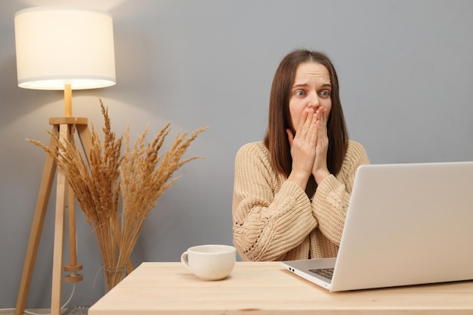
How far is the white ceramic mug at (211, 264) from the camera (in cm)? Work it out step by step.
Opposite edges: (180, 261), (236, 261)
Actual size ≈ 9.7 cm
Size in the image = 236 − 180 = 56 px
Focal length ≈ 530 px
Depth = focal length × actual size ÷ size in the image = 530 × 9.7 ÷ 56 = 91.8 cm
